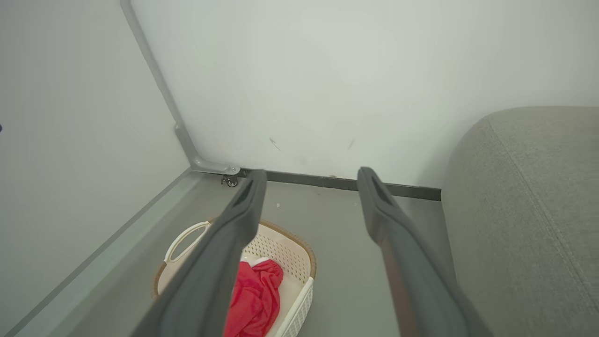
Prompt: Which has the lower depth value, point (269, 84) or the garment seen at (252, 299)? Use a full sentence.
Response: Comparing point (269, 84) with the garment seen at (252, 299), the nearer to the camera is the garment seen at (252, 299).

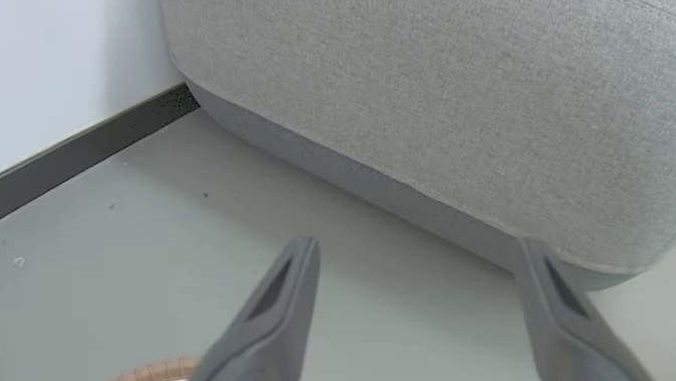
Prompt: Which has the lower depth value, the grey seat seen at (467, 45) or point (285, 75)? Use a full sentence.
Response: Comparing the grey seat seen at (467, 45) with point (285, 75), the nearer to the camera is the grey seat seen at (467, 45).

